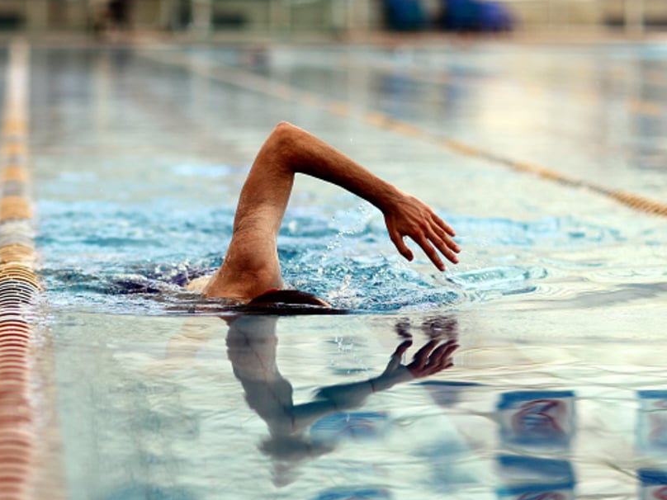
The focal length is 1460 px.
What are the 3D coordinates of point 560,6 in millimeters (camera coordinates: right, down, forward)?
(4681, -5042, 30328)

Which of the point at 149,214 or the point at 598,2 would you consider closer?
the point at 149,214

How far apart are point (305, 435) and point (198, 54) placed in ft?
67.8

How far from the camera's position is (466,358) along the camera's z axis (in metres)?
2.96

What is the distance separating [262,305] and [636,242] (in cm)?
175

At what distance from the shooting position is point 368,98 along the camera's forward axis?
1279cm

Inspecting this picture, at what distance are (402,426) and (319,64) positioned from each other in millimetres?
16784

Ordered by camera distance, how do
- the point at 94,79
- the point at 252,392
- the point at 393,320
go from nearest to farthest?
the point at 252,392 < the point at 393,320 < the point at 94,79

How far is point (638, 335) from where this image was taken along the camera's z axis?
3.25 metres

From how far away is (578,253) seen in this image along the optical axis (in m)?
4.62

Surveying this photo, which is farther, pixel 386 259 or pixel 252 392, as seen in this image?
pixel 386 259

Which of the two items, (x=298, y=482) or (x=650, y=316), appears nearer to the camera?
(x=298, y=482)

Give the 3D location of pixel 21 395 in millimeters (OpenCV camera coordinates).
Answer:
(-562, 262, 2618)

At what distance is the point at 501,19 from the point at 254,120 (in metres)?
18.3

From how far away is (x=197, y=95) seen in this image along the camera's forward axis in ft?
42.9

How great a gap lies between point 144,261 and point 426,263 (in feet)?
2.82

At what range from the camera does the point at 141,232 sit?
517 cm

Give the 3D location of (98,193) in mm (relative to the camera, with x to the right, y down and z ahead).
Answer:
(-1007, -242, 6241)

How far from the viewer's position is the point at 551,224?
5.31 metres

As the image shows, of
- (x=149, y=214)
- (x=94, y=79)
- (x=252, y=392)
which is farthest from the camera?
(x=94, y=79)

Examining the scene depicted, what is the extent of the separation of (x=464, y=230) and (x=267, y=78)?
35.1 ft

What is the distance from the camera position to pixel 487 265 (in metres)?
4.35

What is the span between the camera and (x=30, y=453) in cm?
225
